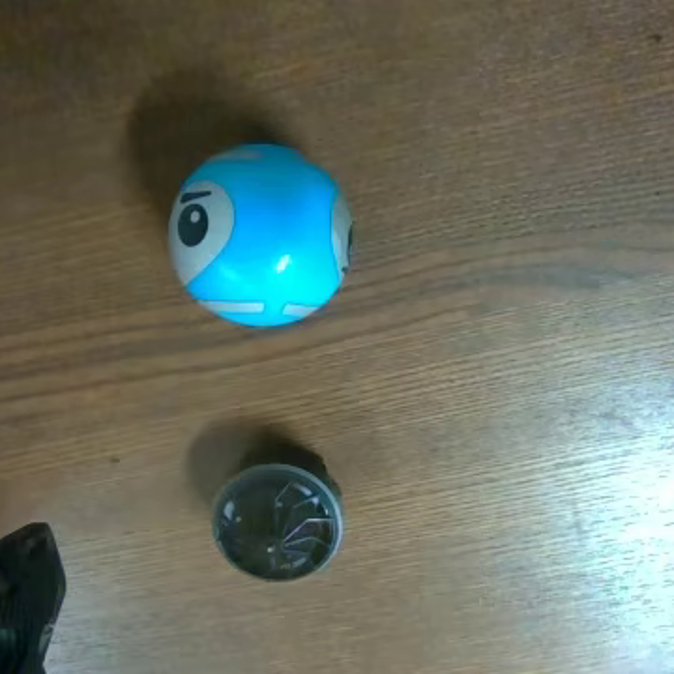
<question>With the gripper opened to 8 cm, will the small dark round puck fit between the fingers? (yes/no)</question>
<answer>yes</answer>
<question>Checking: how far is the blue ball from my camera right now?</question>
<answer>17.9 cm</answer>
